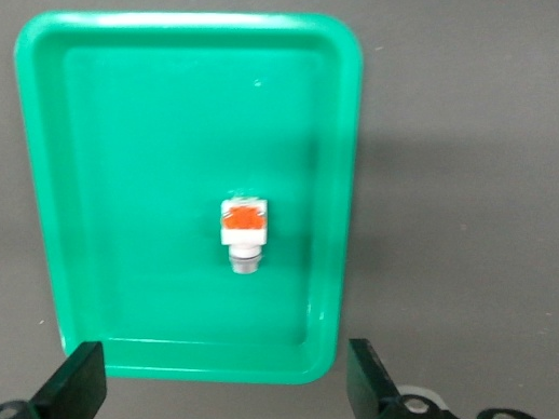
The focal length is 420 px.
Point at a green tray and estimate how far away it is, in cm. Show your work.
Pixel: (174, 108)
Edges: (186, 379), (189, 13)
Apparent size = √((189 − 186)² + (379 − 13)²) = 366 px
Real size ≈ 33.2 cm
Distance from the camera = focal length × real size ÷ apparent size = 420 × 33.2 ÷ 366 = 38.1 cm
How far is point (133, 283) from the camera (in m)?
0.411
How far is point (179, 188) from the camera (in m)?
0.377
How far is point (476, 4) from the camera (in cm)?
31.9
